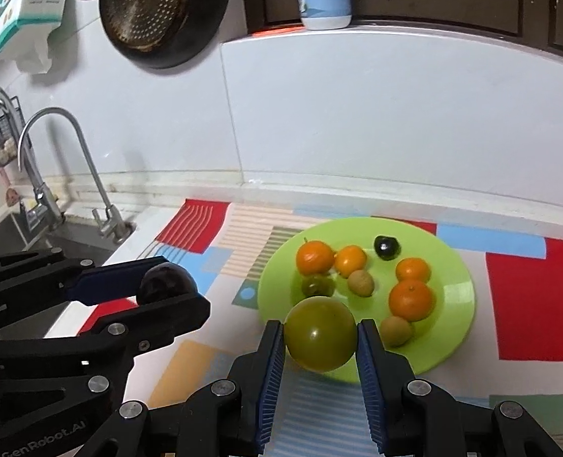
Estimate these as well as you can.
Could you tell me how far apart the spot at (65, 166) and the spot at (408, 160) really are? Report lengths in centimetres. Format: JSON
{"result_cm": 73.1}

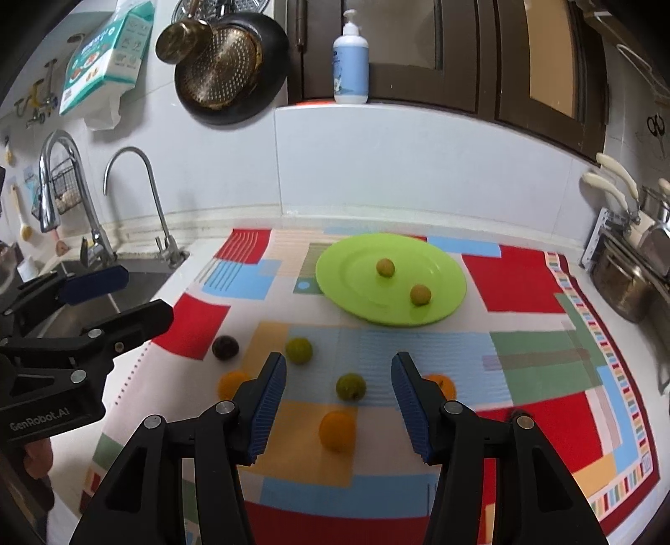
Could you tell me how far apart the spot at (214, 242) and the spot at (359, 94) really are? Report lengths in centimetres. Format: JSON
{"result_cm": 39.6}

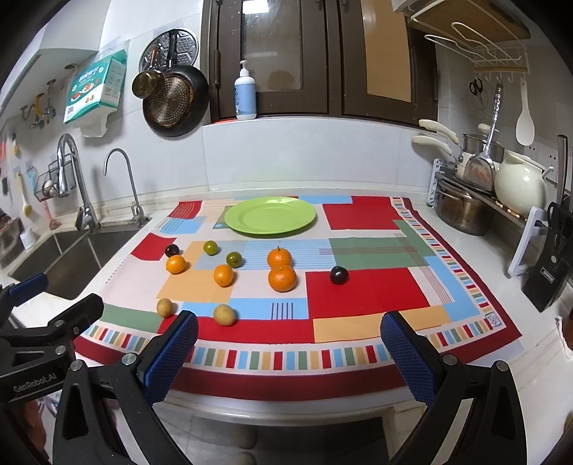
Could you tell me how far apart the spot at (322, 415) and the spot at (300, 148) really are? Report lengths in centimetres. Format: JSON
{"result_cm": 59.7}

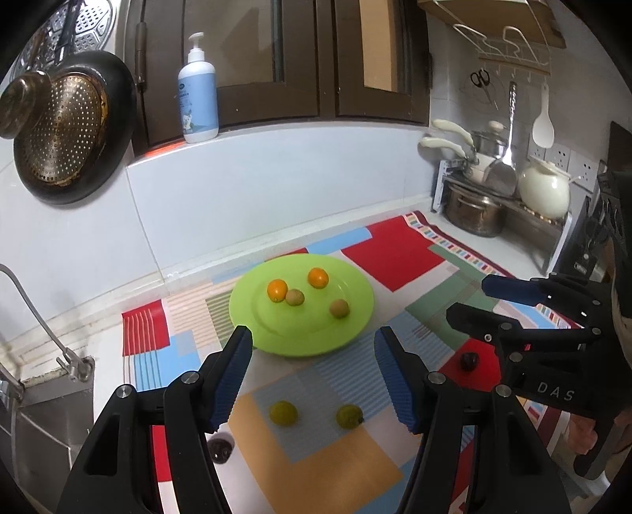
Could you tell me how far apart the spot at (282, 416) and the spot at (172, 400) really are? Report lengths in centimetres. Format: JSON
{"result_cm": 18.9}

